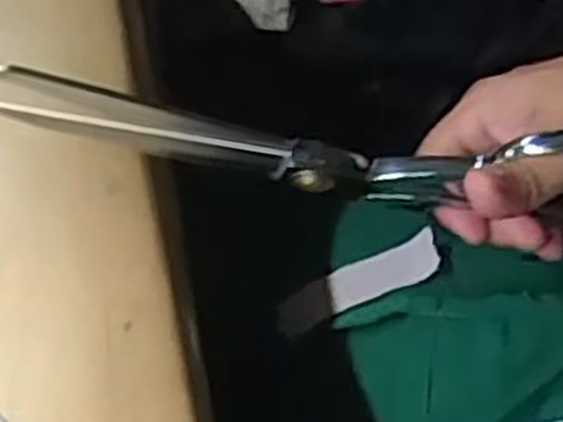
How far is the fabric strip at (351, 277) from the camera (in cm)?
44.7
